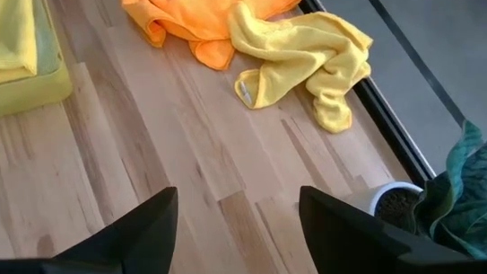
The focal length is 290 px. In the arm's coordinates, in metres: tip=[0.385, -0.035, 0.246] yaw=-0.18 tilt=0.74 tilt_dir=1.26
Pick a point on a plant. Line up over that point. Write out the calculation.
Plant: pixel (458, 215)
Where the gripper would land: (197, 242)
Gap right in the image ≈ 0.227 m
Gap up in the image ≈ 0.018 m
Image right, in the arm's axes = (cos(yaw), sin(yaw)) = (cos(-0.18), sin(-0.18)) = (0.984, -0.179)
Image up, in the arm's axes = (-sin(yaw), cos(yaw)) = (0.179, 0.984)
Move = gap right × image right + gap up × image up = 0.227 × (0.984, -0.179) + 0.018 × (0.179, 0.984) = (0.227, -0.023) m
Goal = tip + move = (0.385, -0.035) + (0.227, -0.023) = (0.612, -0.058) m
Length of the move = √(0.227² + (-0.023)²) = 0.228 m
Lined up before the move (within 0.02 m)? 0.228 ≥ 0.02, so no
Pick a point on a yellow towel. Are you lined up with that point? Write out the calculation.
Yellow towel: pixel (311, 48)
Where the gripper would land: (197, 242)
Gap right in the image ≈ 0.156 m
Gap up in the image ≈ 0.268 m
Image right, in the arm's axes = (cos(yaw), sin(yaw)) = (cos(-0.18), sin(-0.18)) = (0.984, -0.179)
Image up, in the arm's axes = (-sin(yaw), cos(yaw)) = (0.179, 0.984)
Move = gap right × image right + gap up × image up = 0.156 × (0.984, -0.179) + 0.268 × (0.179, 0.984) = (0.201, 0.236) m
Goal = tip + move = (0.385, -0.035) + (0.201, 0.236) = (0.586, 0.201) m
Length of the move = √(0.201² + 0.236²) = 0.310 m
Lined up (within 0.02 m)? 0.310 ≥ 0.02, so no
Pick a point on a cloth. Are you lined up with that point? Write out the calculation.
Cloth: pixel (184, 12)
Where the gripper would land: (197, 242)
Gap right in the image ≈ -0.031 m
Gap up in the image ≈ 0.321 m
Image right, in the arm's axes = (cos(yaw), sin(yaw)) = (cos(-0.18), sin(-0.18)) = (0.984, -0.179)
Image up, in the arm's axes = (-sin(yaw), cos(yaw)) = (0.179, 0.984)
Move = gap right × image right + gap up × image up = -0.031 × (0.984, -0.179) + 0.321 × (0.179, 0.984) = (0.027, 0.321) m
Goal = tip + move = (0.385, -0.035) + (0.027, 0.321) = (0.412, 0.286) m
Length of the move = √(0.027² + 0.321²) = 0.322 m
Lined up (within 0.02 m)? 0.322 ≥ 0.02, so no
